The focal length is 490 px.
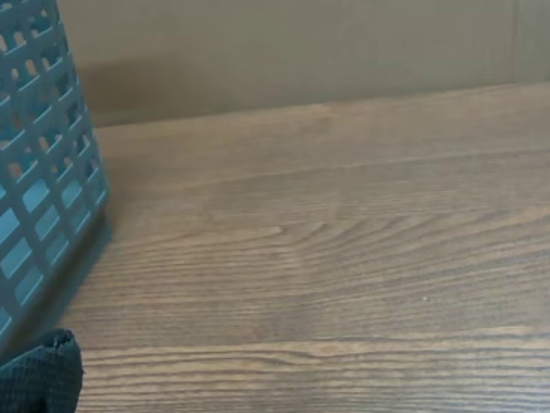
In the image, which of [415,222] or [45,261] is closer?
[45,261]

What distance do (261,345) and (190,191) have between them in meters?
0.221

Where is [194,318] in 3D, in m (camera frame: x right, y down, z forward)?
(-0.055, 0.078, 0.350)

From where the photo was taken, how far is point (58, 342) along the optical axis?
90 mm

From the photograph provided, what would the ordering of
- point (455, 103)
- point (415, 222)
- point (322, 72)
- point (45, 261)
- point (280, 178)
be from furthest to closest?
point (322, 72) → point (455, 103) → point (280, 178) → point (415, 222) → point (45, 261)

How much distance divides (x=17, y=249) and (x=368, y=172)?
293 mm

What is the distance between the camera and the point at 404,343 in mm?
294

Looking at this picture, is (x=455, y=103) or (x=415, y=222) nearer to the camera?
(x=415, y=222)

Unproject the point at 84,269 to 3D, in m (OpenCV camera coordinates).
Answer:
(-0.153, 0.050, 0.412)

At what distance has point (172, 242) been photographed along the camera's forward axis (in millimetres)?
430

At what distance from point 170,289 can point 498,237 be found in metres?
0.251

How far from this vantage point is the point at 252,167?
0.510 m

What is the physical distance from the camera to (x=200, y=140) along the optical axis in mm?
591

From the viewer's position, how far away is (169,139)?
0.612 m

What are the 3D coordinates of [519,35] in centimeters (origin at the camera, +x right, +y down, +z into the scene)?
(28.9, -20.3, 53.6)

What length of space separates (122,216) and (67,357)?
406 mm

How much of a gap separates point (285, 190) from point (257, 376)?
0.672ft

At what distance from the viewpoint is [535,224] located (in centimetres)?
35.3

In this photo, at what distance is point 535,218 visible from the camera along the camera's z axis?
35.8 centimetres

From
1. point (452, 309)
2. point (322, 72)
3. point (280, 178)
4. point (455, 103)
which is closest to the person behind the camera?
point (452, 309)

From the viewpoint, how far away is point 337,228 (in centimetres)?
39.8

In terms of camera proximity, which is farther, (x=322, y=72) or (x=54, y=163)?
(x=322, y=72)

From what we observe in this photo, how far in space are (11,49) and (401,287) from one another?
29.4 cm
